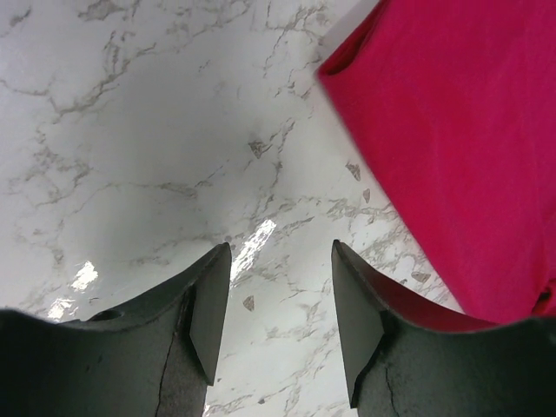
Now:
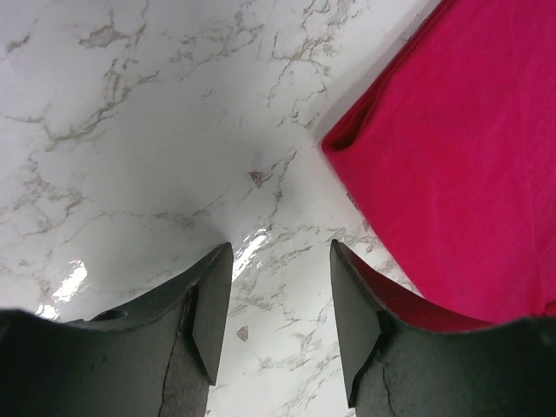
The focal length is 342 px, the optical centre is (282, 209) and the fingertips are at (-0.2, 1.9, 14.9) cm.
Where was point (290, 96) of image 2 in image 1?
[286, 67]
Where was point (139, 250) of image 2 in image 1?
[145, 220]
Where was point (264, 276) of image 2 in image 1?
[267, 247]
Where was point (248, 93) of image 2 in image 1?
[244, 64]
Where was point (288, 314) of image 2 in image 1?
[293, 284]
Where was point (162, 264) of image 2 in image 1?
[167, 234]
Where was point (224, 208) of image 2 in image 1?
[225, 179]
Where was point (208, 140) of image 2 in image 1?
[206, 111]
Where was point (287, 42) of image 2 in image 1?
[281, 11]
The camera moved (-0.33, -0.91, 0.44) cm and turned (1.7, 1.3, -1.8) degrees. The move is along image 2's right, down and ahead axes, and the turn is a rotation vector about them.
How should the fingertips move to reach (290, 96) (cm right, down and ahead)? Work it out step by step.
In image 1: (286, 67)
Lens distortion: small
With the camera's turn undone = (286, 67) rotated by (-1.7, -1.3, 1.8) degrees = (282, 79)
Disparity in y = 79 - 96 = -17 px
Pixels from centre = 79 - 209 = -130 px
Depth = (focal length × move down - pixels from centre × move ahead) / disparity = (342 × (-0.91) - (-130) × 0.44) / (-17) = (-311.22 - (-57.2)) / (-17) = -254.02 / (-17) = 14.9 cm
Right of the camera = (x - centre x) × depth / focal length = (290 - 282) × 14.9 / 342 = 0.3 cm
Down from the camera = (y - centre y) × depth / focal length = (96 - 209) × 14.9 / 342 = -4.9 cm
From the fingertips = (right, down, depth) - fingertips = (0.3, -4.9, 14.9) - (-0.2, 1.9, 14.9) = (0.5, -6.8, 0.0) cm
Between the fingers? no
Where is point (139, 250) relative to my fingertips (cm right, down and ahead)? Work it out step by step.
In image 1: (145, 220)
Lens distortion: small
With the camera's turn undone = (145, 220) rotated by (-1.7, -1.3, 1.8) degrees = (135, 226)
Disparity in y = 226 - 250 = -24 px
Pixels from centre = 226 - 209 = 17 px
Depth = (focal length × move down - pixels from centre × move ahead) / disparity = (342 × (-0.91) - 17 × 0.44) / (-24) = (-311.22 - 7.48) / (-24) = -318.7 / (-24) = 13.3 cm
Right of the camera = (x - centre x) × depth / focal length = (139 - 282) × 13.3 / 342 = -5.6 cm
Down from the camera = (y - centre y) × depth / focal length = (250 - 209) × 13.3 / 342 = 1.6 cm
From the fingertips = (right, down, depth) - fingertips = (-5.6, 1.6, 13.3) - (-0.2, 1.9, 14.9) = (-5.4, -0.3, -1.6) cm
Between the fingers? no
